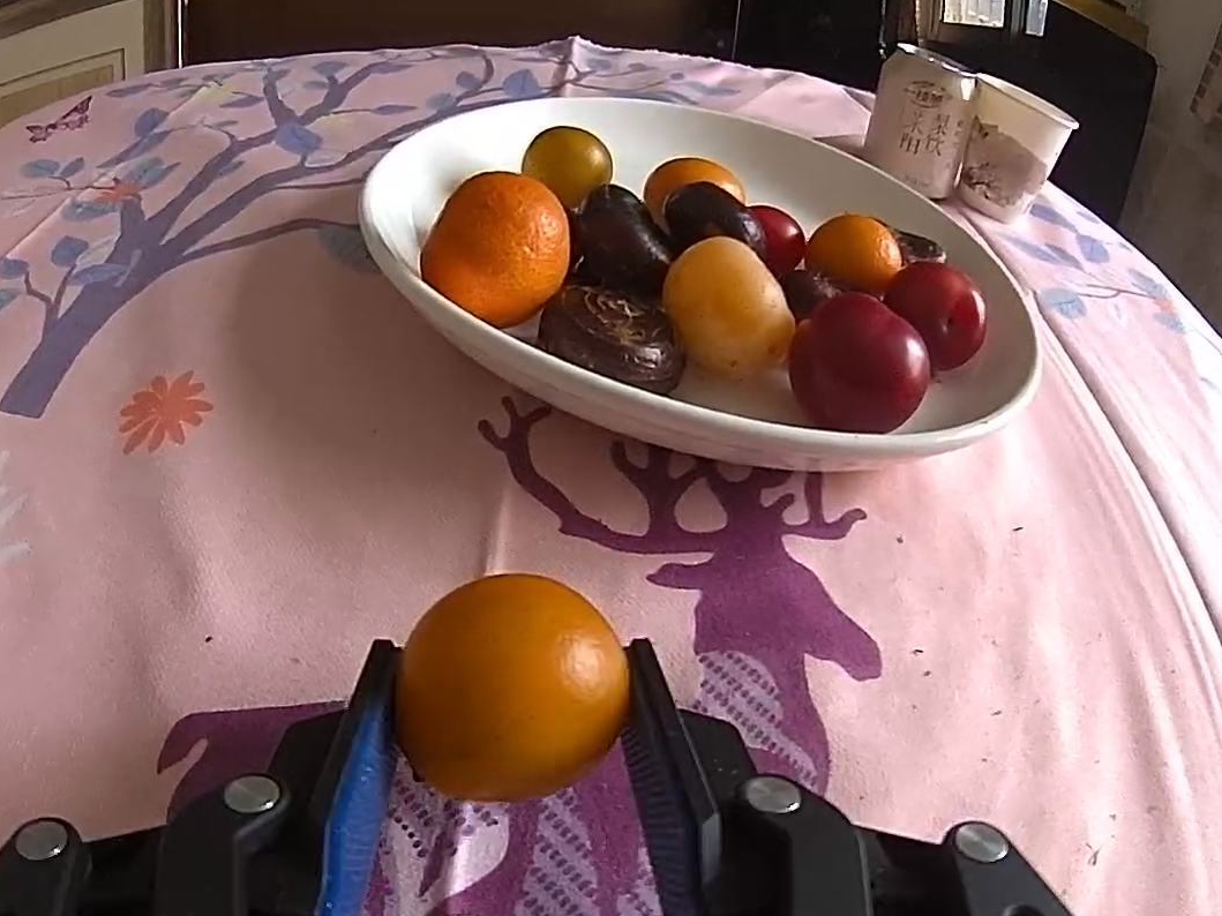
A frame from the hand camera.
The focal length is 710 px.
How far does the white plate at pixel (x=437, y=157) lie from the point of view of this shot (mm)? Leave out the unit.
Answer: 269
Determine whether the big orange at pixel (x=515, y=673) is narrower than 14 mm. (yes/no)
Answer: No
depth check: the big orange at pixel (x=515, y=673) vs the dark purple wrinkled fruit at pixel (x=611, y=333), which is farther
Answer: dark purple wrinkled fruit
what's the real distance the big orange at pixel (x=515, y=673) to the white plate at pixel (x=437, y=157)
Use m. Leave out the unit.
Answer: 0.237
